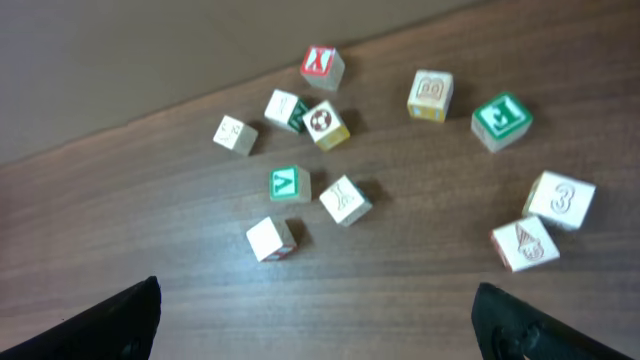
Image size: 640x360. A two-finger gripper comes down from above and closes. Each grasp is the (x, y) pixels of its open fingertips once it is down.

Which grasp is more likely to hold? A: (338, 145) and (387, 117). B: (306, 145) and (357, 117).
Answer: B

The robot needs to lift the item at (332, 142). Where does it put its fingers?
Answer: [[308, 143], [352, 114]]

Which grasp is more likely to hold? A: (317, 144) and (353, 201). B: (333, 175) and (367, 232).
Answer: B

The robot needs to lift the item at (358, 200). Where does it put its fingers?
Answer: [[327, 220], [372, 184]]

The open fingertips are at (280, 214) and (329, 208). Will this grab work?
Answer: No

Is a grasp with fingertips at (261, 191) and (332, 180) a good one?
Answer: Yes

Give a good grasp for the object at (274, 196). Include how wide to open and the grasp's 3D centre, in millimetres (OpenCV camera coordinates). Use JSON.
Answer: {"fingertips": [[261, 193], [332, 185]], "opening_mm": 77, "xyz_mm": [-21, 10, 319]}

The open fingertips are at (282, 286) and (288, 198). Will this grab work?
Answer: No

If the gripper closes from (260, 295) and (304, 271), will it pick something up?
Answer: No

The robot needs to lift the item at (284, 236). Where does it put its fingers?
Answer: [[269, 270], [273, 211]]

